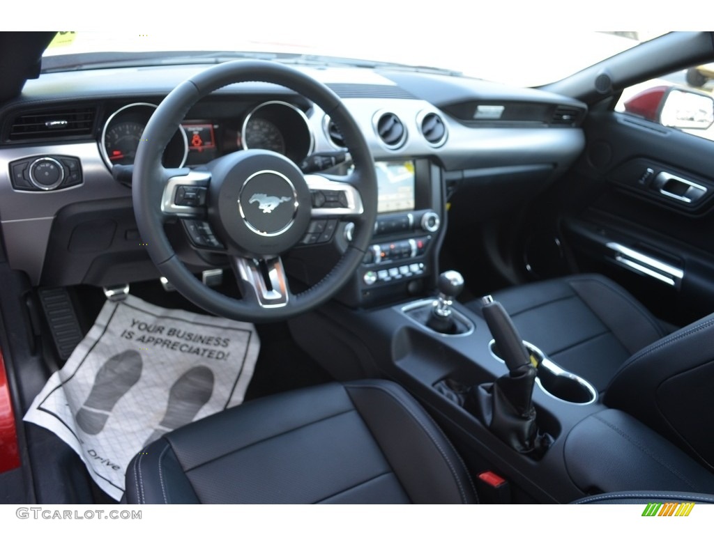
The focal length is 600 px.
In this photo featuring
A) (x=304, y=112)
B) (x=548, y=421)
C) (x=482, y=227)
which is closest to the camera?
(x=548, y=421)

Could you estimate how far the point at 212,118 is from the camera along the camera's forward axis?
156cm

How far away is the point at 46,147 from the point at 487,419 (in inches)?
45.8

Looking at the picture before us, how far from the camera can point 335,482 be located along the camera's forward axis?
3.98 ft

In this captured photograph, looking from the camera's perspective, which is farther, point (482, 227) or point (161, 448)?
point (482, 227)

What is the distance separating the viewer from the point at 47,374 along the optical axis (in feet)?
5.45

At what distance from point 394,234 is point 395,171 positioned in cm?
18

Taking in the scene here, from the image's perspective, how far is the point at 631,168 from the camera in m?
2.11

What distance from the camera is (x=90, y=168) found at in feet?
4.68

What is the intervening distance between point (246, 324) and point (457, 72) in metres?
1.21

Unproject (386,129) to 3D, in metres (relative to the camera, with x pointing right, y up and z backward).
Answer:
(0.09, 0.41, -1.78)

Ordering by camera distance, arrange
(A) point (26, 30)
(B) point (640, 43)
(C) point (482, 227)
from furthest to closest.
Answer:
1. (C) point (482, 227)
2. (B) point (640, 43)
3. (A) point (26, 30)

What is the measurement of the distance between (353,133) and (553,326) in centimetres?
89

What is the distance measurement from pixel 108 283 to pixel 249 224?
0.78 m

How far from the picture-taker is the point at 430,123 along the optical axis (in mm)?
1868

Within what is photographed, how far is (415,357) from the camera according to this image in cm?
160

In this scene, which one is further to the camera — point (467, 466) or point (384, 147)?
point (384, 147)

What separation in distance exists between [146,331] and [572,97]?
1742 millimetres

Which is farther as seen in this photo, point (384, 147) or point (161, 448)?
point (384, 147)

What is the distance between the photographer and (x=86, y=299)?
194cm

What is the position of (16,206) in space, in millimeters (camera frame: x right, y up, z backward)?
(-787, 141, -1391)

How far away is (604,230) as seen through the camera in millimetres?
2223

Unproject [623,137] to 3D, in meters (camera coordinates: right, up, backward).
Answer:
(0.95, 0.46, -2.15)
